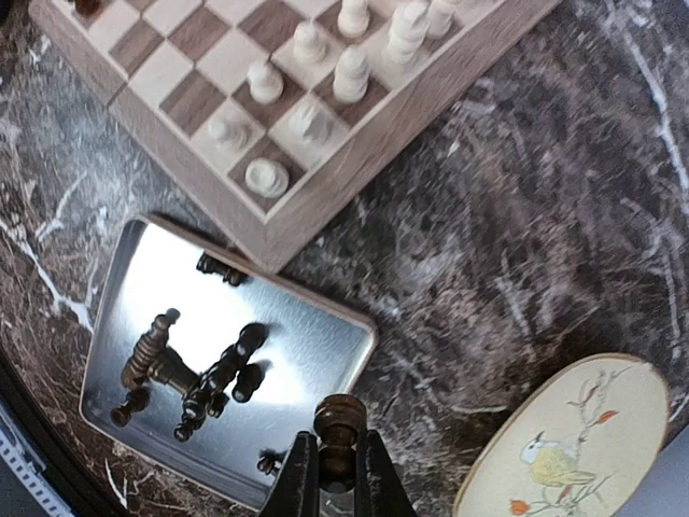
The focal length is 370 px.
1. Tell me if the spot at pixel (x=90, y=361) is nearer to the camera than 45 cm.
yes
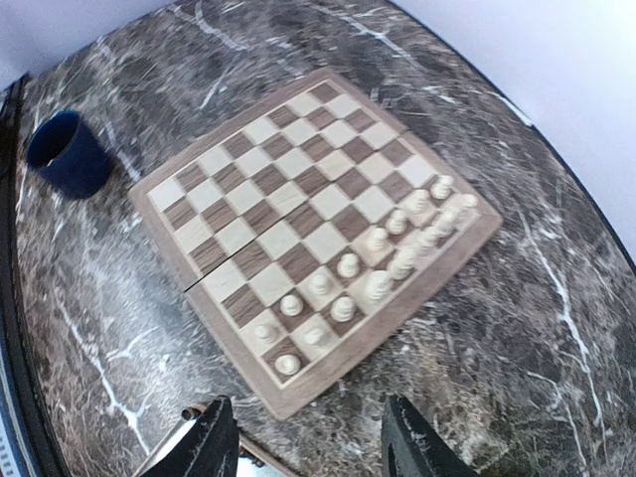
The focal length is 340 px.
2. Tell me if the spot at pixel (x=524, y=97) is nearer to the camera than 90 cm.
yes
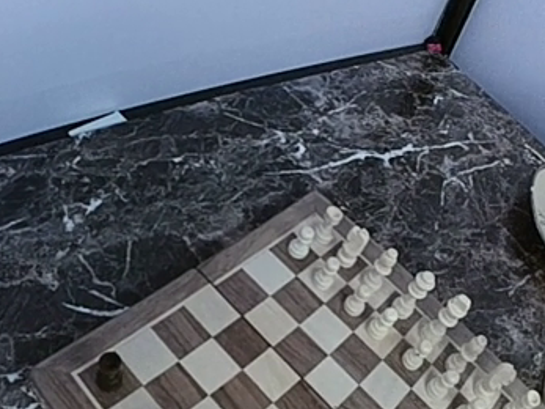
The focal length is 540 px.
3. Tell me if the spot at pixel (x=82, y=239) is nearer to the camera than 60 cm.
yes
